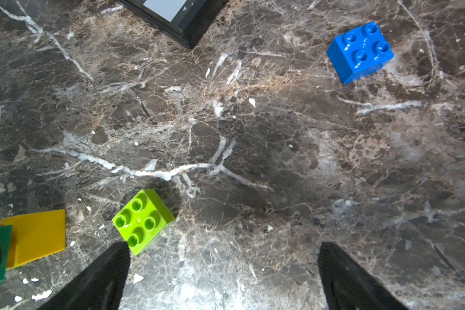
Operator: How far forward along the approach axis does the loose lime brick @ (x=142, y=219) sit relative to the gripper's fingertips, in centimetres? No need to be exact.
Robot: 5 centimetres
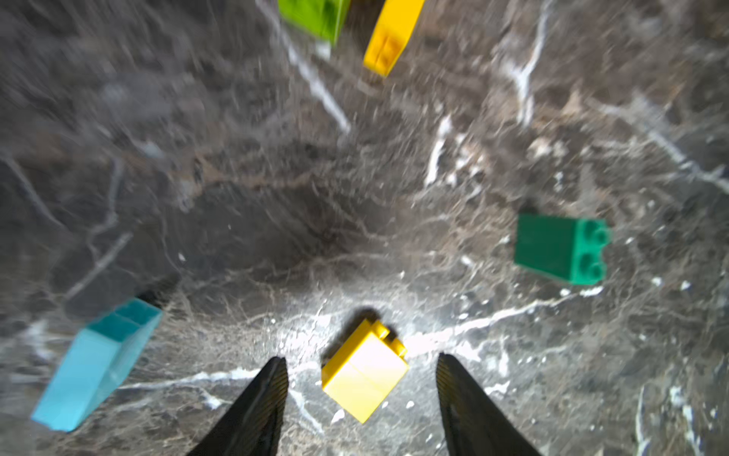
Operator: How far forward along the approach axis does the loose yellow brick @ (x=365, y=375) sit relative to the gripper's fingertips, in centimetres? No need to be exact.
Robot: 3 centimetres
